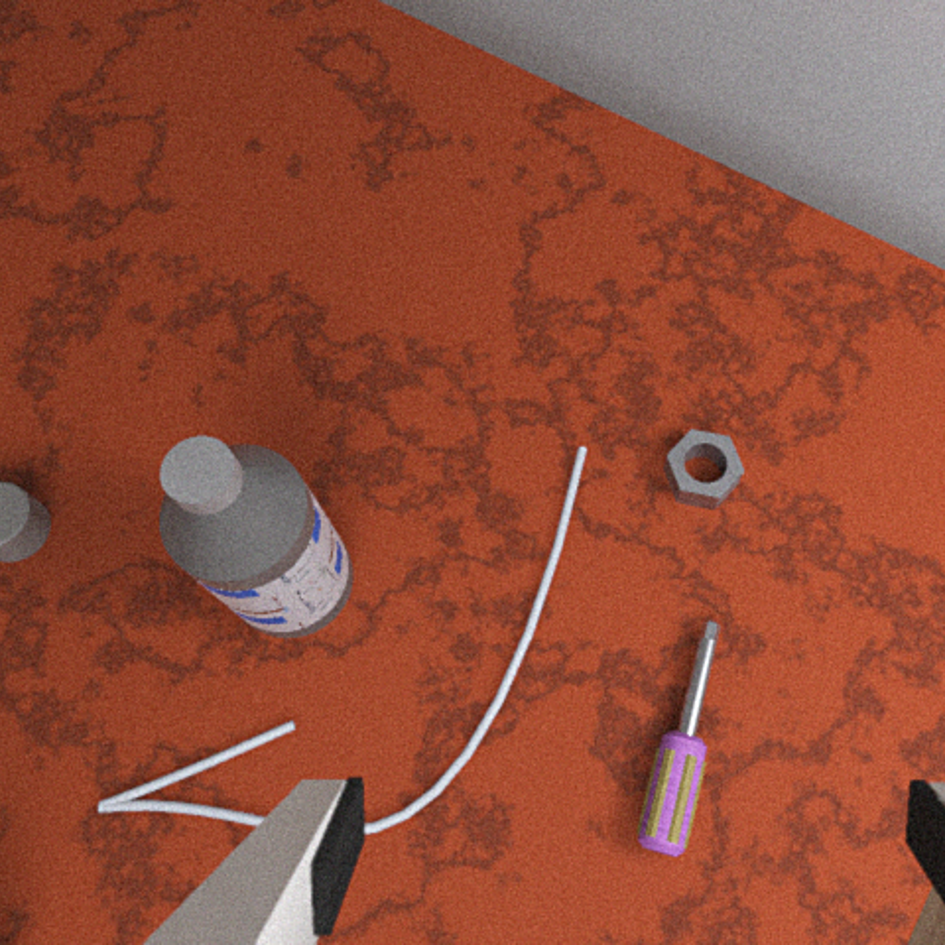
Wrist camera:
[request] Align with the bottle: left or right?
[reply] Left.
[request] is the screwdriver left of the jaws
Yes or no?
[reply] No.
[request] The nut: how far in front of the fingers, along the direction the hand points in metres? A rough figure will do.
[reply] 0.44 metres.
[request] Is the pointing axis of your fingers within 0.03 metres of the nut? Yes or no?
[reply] No.
